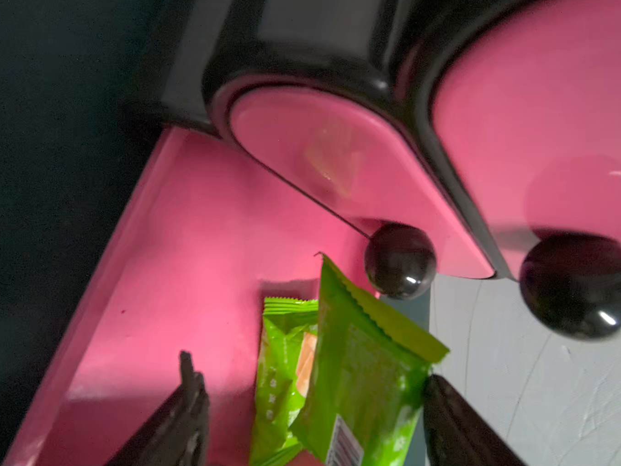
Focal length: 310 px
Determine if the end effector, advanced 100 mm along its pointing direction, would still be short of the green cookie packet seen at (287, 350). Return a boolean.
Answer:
false
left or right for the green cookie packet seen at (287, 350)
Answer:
left
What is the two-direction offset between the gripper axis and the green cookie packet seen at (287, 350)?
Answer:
left by 17 mm / down by 51 mm
